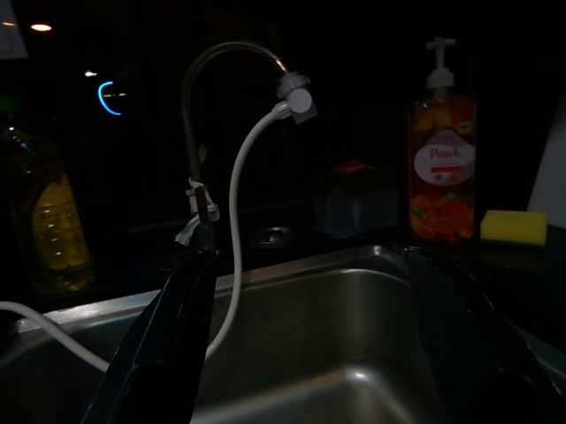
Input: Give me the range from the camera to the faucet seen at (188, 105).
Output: 47.3 cm
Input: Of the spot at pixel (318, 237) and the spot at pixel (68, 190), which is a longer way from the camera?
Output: the spot at pixel (318, 237)
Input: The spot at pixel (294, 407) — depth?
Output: 49.5 cm
